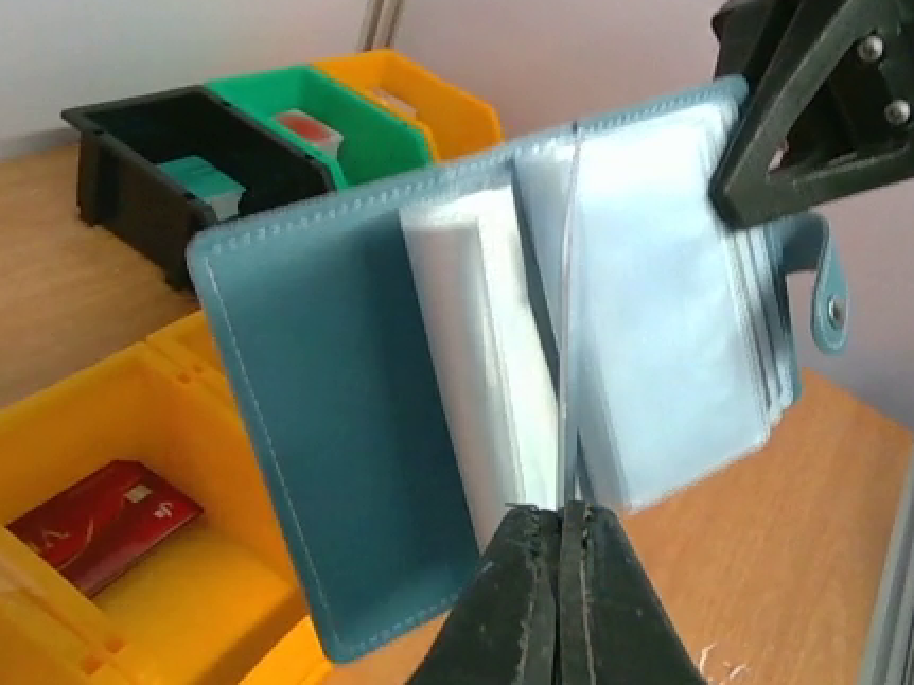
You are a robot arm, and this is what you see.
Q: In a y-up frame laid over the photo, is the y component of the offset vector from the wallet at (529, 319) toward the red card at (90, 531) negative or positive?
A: negative
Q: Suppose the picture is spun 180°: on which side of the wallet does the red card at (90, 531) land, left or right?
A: right
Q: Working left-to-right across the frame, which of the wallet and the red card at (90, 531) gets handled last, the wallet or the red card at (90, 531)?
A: the wallet
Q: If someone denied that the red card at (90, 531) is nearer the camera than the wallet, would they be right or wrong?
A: right
